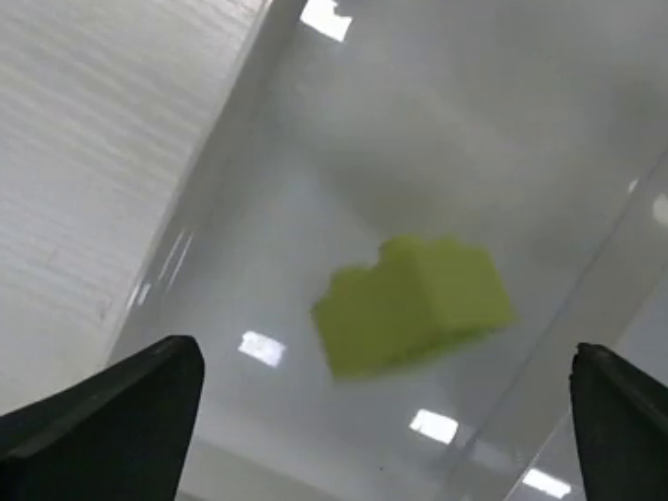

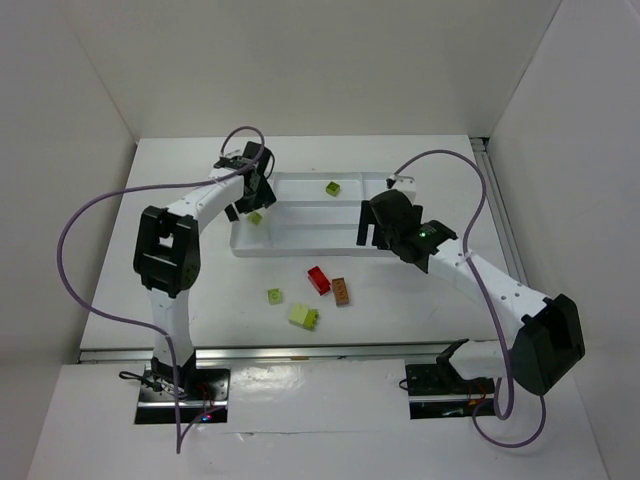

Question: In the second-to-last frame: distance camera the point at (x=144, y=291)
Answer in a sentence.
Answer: That's 0.212 meters.

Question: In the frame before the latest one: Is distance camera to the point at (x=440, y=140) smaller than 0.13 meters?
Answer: No

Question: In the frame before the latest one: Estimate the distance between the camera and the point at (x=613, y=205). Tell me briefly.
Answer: 0.193 meters.

